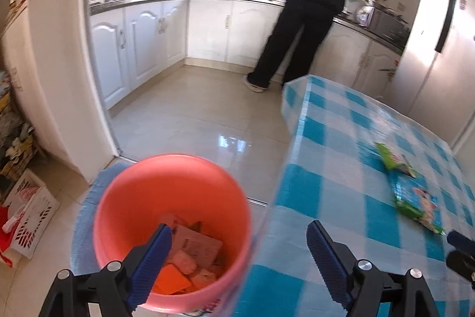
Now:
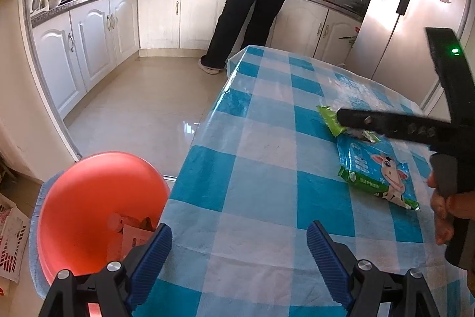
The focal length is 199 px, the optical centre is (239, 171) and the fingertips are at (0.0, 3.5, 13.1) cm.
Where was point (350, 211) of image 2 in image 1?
[398, 229]
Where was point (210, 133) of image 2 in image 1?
[301, 155]
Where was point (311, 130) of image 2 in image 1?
[370, 162]
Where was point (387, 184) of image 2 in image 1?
[423, 211]
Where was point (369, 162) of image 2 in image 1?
[412, 193]
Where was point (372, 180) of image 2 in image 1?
[413, 207]
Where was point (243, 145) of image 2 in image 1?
[326, 168]
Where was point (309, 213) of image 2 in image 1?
[373, 227]
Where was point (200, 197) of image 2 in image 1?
[301, 206]
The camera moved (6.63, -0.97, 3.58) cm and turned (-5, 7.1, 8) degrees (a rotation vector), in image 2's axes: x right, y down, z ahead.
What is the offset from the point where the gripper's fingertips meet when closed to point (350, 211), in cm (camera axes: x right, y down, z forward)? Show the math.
In image 1: (398, 229)
Lens distortion: too large to triangulate
Depth by eye ≈ 15.6 cm
Right of the camera ≈ 10.0 cm
Down from the camera ≈ 3.5 cm
Offset = (right, down, depth) - fingertips = (10.0, 3.5, 15.6) - (0.0, 3.5, 13.1) = (10.0, 0.0, 2.5) cm
Between the fingers? no
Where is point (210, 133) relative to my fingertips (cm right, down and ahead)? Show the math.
In image 1: (301, 155)
Lens distortion: small
Corrected for the turn = (301, 155) rotated by (5, -7.1, -8) degrees = (272, 131)
Shift in x = 272 - 210 = 62 px
Pixels from centre = 272 - 239 = 33 px
Depth = (focal length * move right - pixels from centre * move ahead) / shift = (199 * 6.63 - 33 * 3.58) / 62 = (1319.37 - 118.14) / 62 = 1201.23 / 62 = 19.4 cm
Right of the camera = (x - centre x) * depth / focal length = (210 - 239) * 19.4 / 199 = -2.8 cm
Down from the camera = (y - centre y) * depth / focal length = (133 - 171) * 19.4 / 199 = -3.7 cm
Offset = (right, down, depth) - fingertips = (-2.8, -3.7, 19.4) - (0.0, 3.5, 13.1) = (-2.8, -7.2, 6.3) cm
Between the fingers? no
